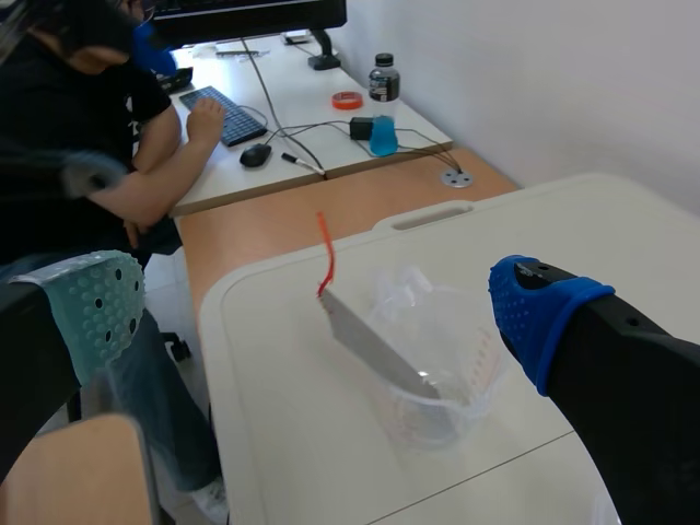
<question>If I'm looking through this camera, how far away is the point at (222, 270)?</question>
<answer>About 77.0 cm</answer>
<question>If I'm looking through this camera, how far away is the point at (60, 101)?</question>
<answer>About 75.2 cm</answer>
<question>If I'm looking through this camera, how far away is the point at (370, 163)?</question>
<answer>About 102.0 cm</answer>
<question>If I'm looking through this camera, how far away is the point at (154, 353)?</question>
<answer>About 98.5 cm</answer>
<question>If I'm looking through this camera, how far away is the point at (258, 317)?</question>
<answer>About 39.5 cm</answer>
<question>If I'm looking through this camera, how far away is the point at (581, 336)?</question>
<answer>About 8.3 cm</answer>
